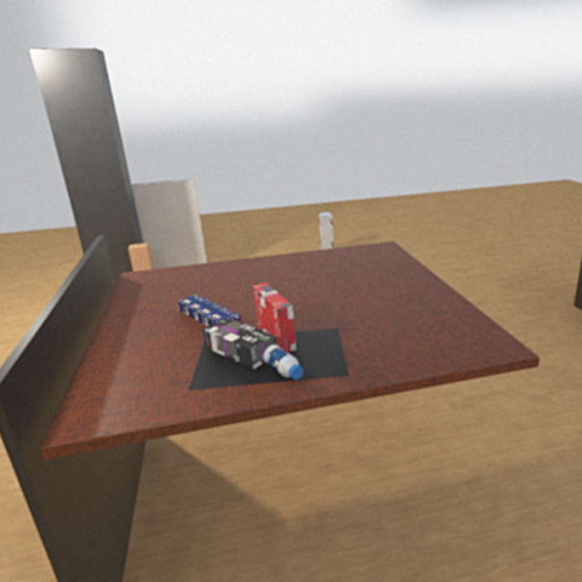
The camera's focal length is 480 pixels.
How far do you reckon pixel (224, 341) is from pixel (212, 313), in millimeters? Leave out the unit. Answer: 197
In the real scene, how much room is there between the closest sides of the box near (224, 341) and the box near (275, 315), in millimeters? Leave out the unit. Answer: 11
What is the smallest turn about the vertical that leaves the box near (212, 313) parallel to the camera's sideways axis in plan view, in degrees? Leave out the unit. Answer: 49
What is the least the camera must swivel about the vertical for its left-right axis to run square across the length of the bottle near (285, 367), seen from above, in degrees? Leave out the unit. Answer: 31
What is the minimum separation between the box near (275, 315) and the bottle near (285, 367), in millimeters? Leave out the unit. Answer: 25
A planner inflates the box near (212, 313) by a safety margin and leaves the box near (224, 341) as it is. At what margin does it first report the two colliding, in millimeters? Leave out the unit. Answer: 13
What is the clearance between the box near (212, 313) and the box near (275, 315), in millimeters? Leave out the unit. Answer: 42
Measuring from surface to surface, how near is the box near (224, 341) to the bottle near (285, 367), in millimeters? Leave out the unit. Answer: 13
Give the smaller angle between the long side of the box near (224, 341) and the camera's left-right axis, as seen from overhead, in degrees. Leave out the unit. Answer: 43
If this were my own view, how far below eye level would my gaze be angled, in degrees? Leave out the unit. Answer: 23
